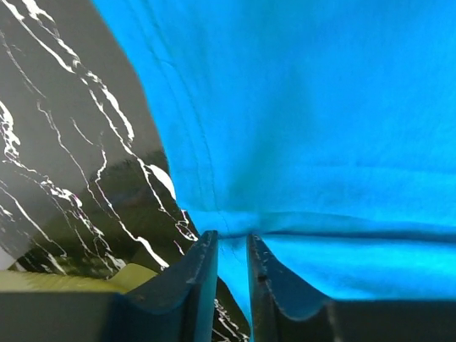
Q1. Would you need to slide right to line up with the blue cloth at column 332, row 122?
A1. Yes.

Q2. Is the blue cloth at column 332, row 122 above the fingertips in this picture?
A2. Yes.

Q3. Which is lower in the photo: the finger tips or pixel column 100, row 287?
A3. Pixel column 100, row 287.

